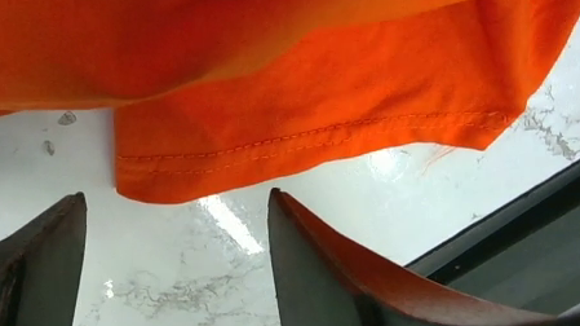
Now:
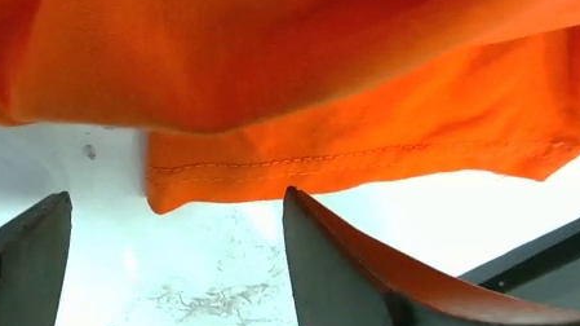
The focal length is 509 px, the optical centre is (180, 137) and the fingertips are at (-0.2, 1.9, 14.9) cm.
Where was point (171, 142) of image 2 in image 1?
[135, 134]
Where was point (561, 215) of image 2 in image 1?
[507, 188]
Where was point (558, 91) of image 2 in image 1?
[483, 60]
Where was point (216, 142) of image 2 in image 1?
[180, 133]
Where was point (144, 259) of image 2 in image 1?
[109, 253]
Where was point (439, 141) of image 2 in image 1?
[384, 115]
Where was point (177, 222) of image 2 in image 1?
[137, 214]
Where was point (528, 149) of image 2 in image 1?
[467, 119]
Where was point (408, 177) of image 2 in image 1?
[362, 154]
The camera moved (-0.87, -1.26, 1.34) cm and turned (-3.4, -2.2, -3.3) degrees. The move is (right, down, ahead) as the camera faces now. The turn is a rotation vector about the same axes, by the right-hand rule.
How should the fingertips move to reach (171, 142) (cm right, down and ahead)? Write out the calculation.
Same point in image 1: (135, 134)
Lens distortion: small
With the camera's turn undone = (135, 134) rotated by (3.4, 2.2, 3.3) degrees = (156, 102)
Disparity in y = 102 - 142 = -40 px
Pixels from centre = 102 - 137 = -35 px
Depth = (focal length · move down - pixels from centre · move ahead) / disparity = (509 · (-1.26) - (-35) · 1.34) / (-40) = (-641.34 - (-46.9)) / (-40) = -594.44 / (-40) = 14.9 cm
Right of the camera = (x - centre x) · depth / focal length = (171 - 180) · 14.9 / 509 = -0.3 cm
Down from the camera = (y - centre y) · depth / focal length = (142 - 137) · 14.9 / 509 = 0.1 cm
Offset = (right, down, depth) - fingertips = (-0.3, 0.1, 14.9) - (-0.2, 1.9, 14.9) = (-0.1, -1.8, 0.0) cm
Would closing now pinch that exact spot? maybe
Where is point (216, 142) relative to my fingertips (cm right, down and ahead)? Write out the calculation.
Same point in image 1: (180, 133)
Lens distortion: small
With the camera's turn undone = (180, 133) rotated by (3.4, 2.2, 3.3) degrees = (201, 103)
Disparity in y = 103 - 142 = -39 px
Pixels from centre = 103 - 137 = -34 px
Depth = (focal length · move down - pixels from centre · move ahead) / disparity = (509 · (-1.26) - (-34) · 1.34) / (-39) = (-641.34 - (-45.56)) / (-39) = -595.78 / (-39) = 15.3 cm
Right of the camera = (x - centre x) · depth / focal length = (216 - 180) · 15.3 / 509 = 1.1 cm
Down from the camera = (y - centre y) · depth / focal length = (142 - 137) · 15.3 / 509 = 0.2 cm
Offset = (right, down, depth) - fingertips = (1.1, 0.2, 15.3) - (-0.2, 1.9, 14.9) = (1.3, -1.7, 0.4) cm
Would closing now pinch that exact spot? no
